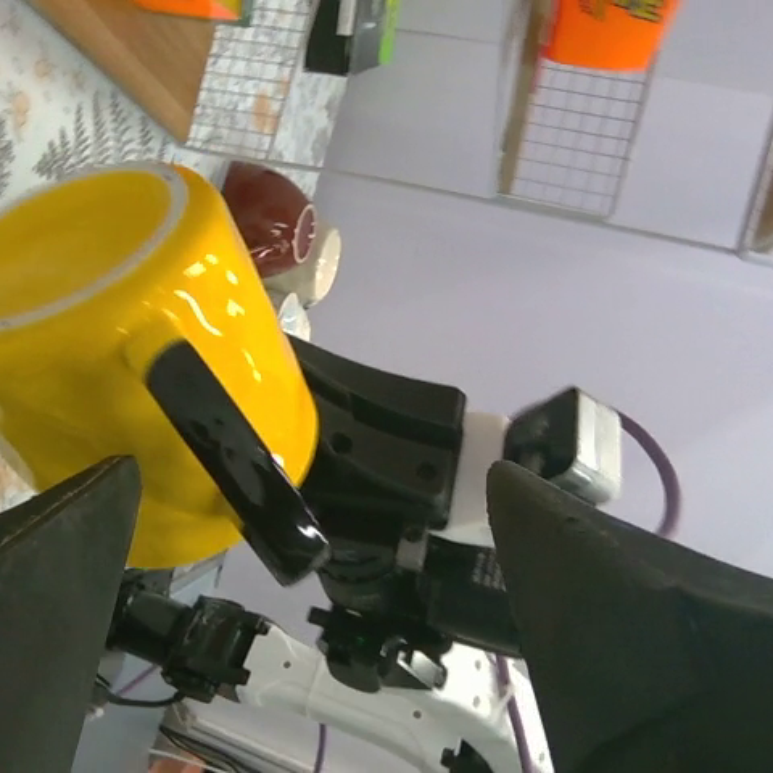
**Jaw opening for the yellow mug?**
7.6 centimetres

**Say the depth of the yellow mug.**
12.9 centimetres

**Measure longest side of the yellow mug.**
11.0 centimetres

